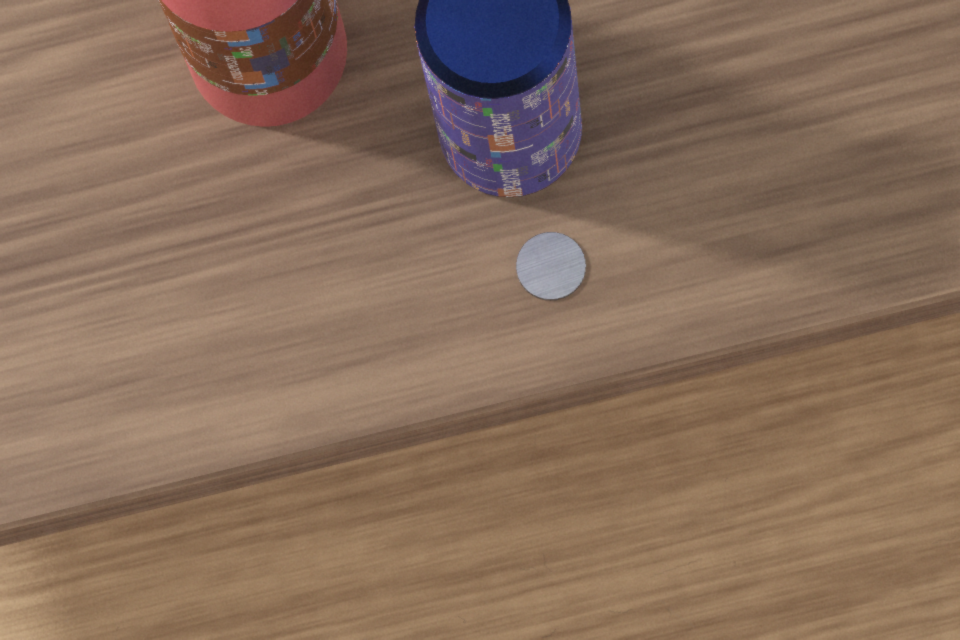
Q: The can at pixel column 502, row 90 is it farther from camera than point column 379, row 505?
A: no
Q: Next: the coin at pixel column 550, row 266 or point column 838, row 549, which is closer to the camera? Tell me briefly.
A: Pretty sure it's the coin at pixel column 550, row 266.
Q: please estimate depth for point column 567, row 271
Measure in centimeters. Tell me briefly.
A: Approximately 137 cm.
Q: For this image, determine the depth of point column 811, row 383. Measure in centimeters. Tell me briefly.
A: Estimated at 205 cm.
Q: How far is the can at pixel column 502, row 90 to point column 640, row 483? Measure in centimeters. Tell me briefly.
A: Around 81 cm, point to point.
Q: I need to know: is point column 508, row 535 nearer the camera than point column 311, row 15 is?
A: no
